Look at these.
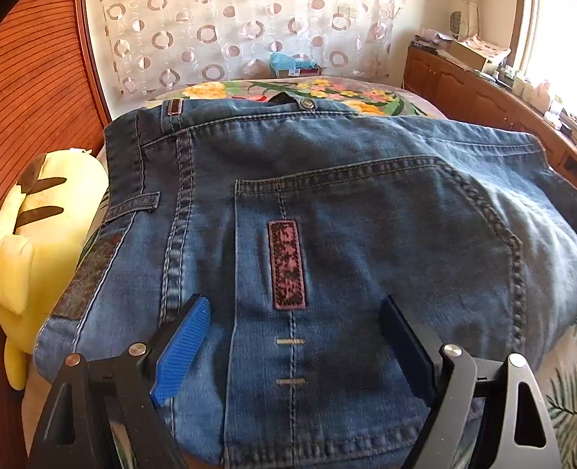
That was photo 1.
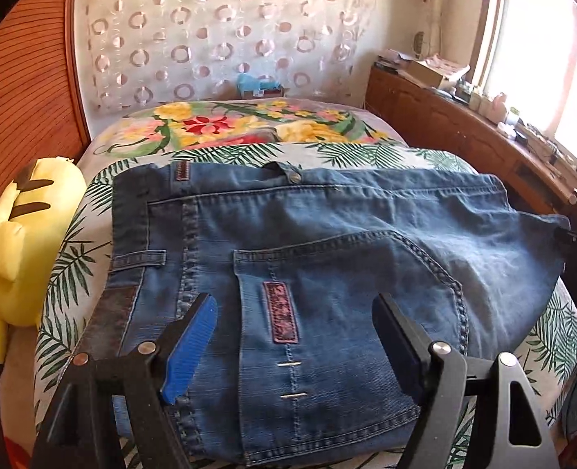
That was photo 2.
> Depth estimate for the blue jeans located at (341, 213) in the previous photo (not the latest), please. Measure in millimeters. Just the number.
145
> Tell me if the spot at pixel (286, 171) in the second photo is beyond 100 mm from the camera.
yes
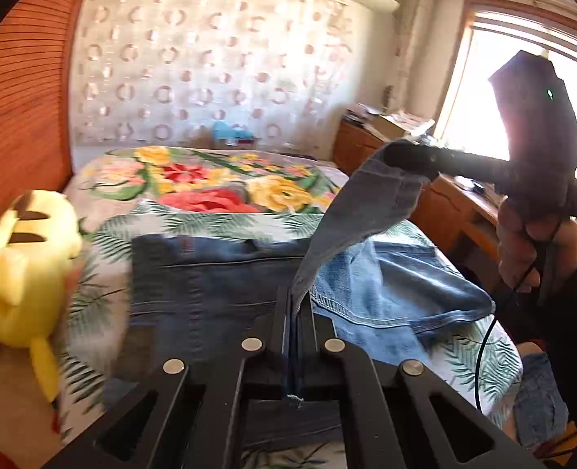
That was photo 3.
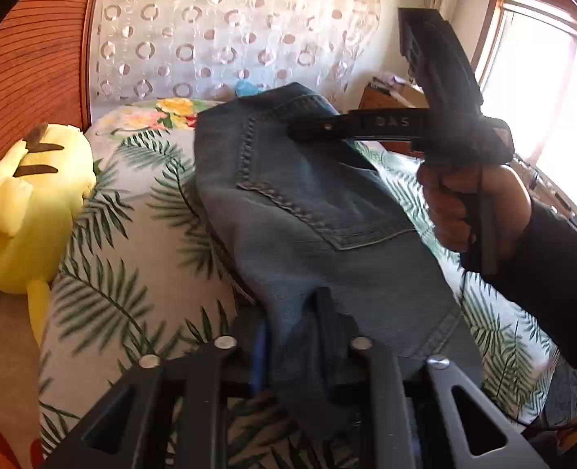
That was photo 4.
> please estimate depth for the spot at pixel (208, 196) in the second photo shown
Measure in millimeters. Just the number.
197
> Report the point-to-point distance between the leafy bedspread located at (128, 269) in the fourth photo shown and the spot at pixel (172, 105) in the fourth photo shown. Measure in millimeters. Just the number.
1211
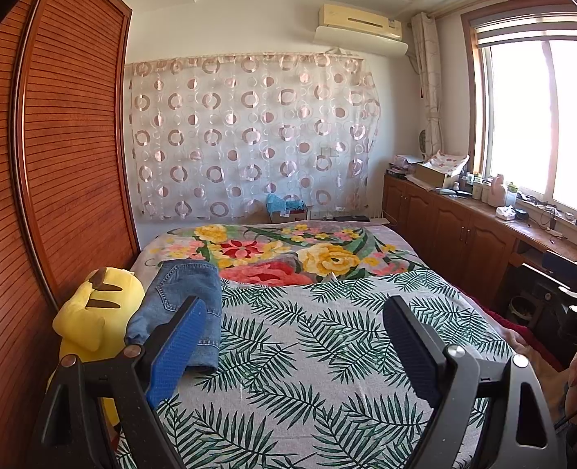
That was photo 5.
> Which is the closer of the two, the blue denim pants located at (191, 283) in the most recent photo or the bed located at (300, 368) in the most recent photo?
bed
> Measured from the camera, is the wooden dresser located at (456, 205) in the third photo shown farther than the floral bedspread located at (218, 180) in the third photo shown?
yes
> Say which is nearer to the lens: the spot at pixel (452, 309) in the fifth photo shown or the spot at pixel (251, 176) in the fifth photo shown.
spot at pixel (452, 309) in the fifth photo shown
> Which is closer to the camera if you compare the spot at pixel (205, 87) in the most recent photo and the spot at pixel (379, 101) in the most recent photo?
spot at pixel (205, 87) in the most recent photo
